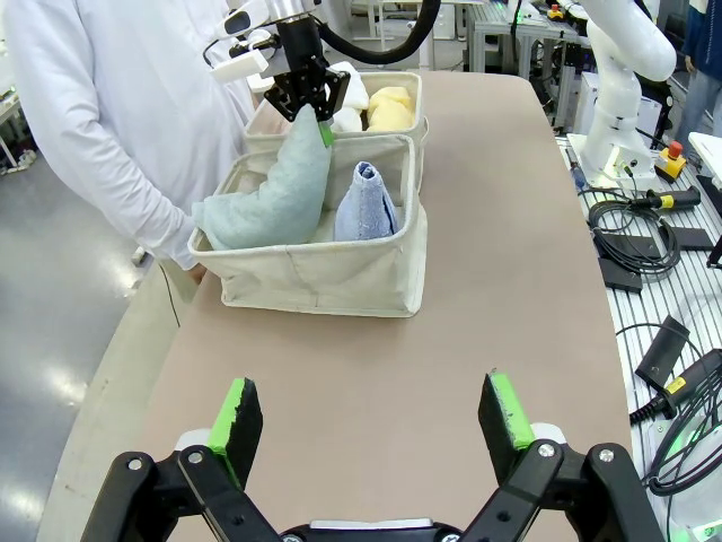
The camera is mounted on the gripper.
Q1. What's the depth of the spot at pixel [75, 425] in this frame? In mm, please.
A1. 1371

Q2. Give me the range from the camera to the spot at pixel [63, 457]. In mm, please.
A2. 1272

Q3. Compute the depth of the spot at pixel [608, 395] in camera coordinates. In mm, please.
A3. 412

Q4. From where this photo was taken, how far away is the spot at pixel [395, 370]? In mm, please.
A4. 472

